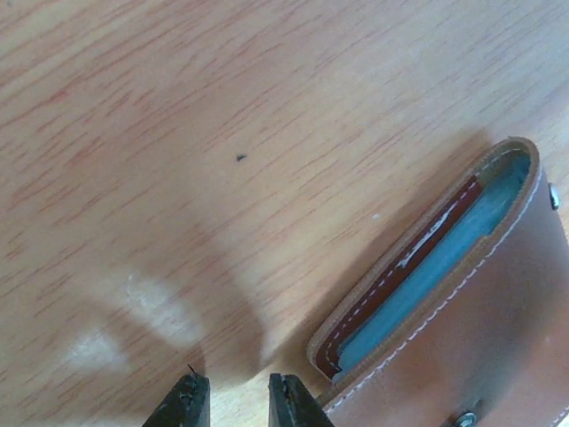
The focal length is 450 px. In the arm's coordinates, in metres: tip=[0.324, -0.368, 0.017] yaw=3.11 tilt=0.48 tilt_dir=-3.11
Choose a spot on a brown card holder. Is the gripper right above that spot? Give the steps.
Brown card holder: pixel (492, 343)
Spot straight below the gripper: (228, 383)
Gap right in the image: about 0.063 m
Gap up in the image: about 0.002 m
Image right, in the arm's axes = (cos(yaw), sin(yaw)) = (cos(3.11), sin(3.11)) = (-1.000, 0.032)
Image up, in the arm's axes = (-sin(yaw), cos(yaw)) = (-0.032, -1.000)
Move = gap right * image right + gap up * image up = 0.063 * (-1.000, 0.032) + 0.002 * (-0.032, -1.000) = (-0.063, 0.000) m
New position = tip + move = (0.324, -0.368) + (-0.063, 0.000) = (0.261, -0.368) m
Length of the move = sqrt((-0.063)^2 + 0.000^2) = 0.063 m
Lined up (within 0.02 m)? 0.063 >= 0.02, so no
